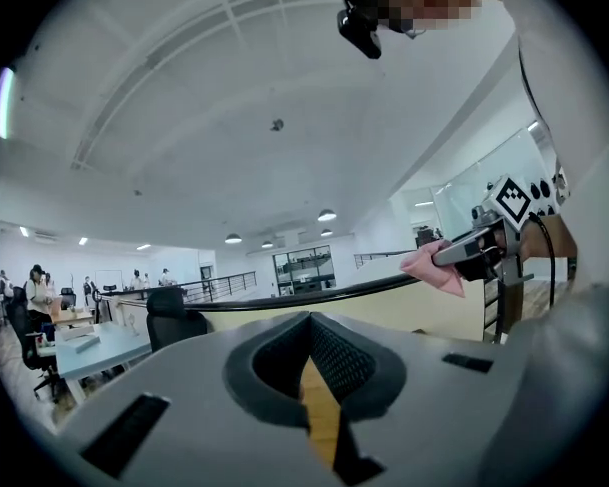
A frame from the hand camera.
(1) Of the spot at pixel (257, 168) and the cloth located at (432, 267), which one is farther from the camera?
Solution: the spot at pixel (257, 168)
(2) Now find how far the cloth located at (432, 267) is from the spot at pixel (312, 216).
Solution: around 5.69 metres
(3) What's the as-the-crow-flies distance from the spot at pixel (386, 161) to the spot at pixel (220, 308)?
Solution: around 3.20 metres
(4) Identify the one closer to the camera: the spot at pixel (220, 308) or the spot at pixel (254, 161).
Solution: the spot at pixel (220, 308)
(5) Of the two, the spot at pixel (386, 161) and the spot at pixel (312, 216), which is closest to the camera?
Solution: the spot at pixel (386, 161)
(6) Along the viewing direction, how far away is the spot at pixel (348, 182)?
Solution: around 4.36 metres
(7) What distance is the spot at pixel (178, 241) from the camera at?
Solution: around 3.85 metres
